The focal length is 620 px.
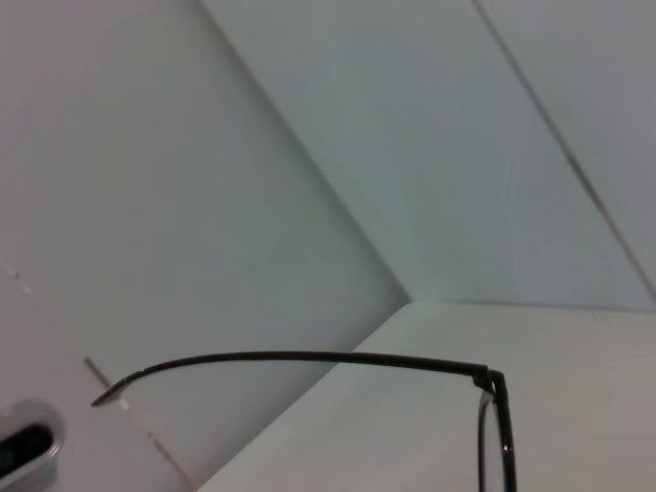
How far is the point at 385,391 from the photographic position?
2.298ft

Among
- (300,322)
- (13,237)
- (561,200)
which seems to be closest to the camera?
(561,200)

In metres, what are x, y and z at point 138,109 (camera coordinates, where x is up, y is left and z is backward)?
(0.159, 0.225, -0.719)

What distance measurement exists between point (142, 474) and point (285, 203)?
35.9cm

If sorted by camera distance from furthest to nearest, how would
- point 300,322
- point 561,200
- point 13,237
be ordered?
point 300,322, point 13,237, point 561,200

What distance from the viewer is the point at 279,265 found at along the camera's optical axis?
0.791m

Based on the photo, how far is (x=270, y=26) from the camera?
0.702 meters

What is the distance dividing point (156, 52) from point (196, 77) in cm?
5.2

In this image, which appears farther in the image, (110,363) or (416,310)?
(416,310)

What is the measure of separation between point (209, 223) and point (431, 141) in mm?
293

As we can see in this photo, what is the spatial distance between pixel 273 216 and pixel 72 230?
0.771ft

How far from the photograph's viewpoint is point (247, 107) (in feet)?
2.564

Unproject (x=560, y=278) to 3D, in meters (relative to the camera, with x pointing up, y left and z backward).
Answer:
(-0.029, -0.216, -0.598)

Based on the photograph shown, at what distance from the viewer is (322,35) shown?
63.6cm

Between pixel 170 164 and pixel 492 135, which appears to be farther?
pixel 170 164

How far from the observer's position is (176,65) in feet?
2.436

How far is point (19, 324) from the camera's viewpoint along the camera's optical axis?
2.136ft

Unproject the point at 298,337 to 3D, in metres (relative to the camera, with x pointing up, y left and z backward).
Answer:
(-0.116, 0.047, -0.798)

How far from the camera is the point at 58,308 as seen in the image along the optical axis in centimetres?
66.9

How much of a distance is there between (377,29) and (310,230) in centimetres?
31.5

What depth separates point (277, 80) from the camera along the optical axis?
30.27 inches

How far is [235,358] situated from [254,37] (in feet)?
1.266
